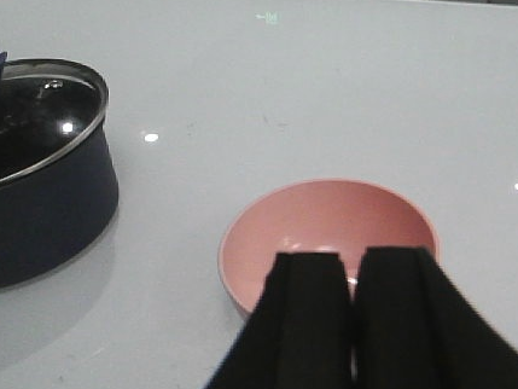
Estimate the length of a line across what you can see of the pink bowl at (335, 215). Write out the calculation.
True size ≈ 13.3 cm
Edges: (218, 261), (420, 211)
Size in the image = √((420 - 218)² + (261 - 211)²) = 208 px
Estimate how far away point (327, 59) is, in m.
0.729
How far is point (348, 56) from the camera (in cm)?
73.8
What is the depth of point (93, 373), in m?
0.361
